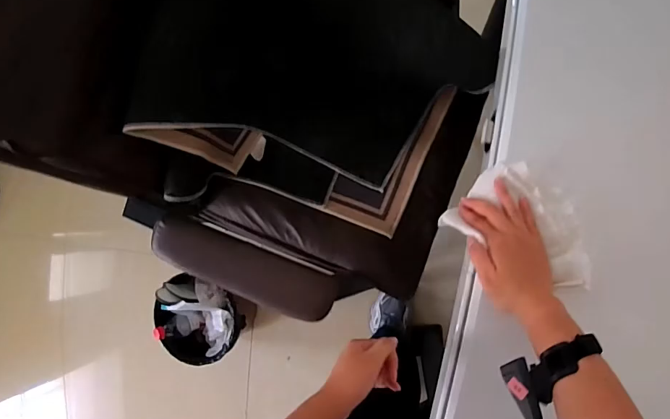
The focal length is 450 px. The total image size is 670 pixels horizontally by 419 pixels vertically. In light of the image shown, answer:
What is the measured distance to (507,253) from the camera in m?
0.450

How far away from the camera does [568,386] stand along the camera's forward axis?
341 mm

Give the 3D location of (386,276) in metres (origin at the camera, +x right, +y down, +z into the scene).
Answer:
(0.094, 0.123, 0.802)

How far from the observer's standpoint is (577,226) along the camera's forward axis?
1.521 ft

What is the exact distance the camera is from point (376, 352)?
1.535 ft

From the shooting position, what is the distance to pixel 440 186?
0.813 meters

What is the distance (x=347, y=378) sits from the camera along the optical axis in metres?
0.438

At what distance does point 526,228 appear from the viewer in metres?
0.475

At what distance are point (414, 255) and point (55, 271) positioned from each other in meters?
2.480

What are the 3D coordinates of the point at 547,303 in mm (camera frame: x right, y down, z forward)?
(220, 93, 415)

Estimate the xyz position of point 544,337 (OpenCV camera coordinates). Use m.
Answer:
(0.214, 0.127, 0.403)

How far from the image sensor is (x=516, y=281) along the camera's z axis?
433 mm

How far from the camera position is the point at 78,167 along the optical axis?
579mm

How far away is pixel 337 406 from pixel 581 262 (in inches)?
12.57
